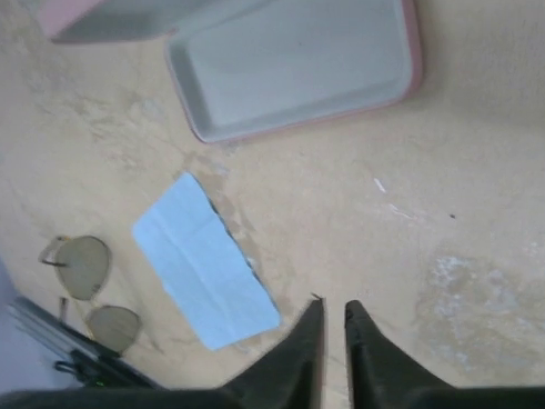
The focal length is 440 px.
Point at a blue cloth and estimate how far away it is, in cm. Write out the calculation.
Position in the image: (205, 273)
Edge pixels: (158, 199), (245, 337)
Apparent span = sqrt((245 - 158)**2 + (337 - 199)**2) = 163 px
True span ~ 14.0 cm
Distance from the camera = focal length * true span / apparent span = 440 * 14.0 / 163 = 37.8 cm
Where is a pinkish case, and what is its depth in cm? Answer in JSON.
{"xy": [268, 57], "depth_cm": 24.1}
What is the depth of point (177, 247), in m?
0.385
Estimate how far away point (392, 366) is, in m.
0.085
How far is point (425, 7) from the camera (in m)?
0.187
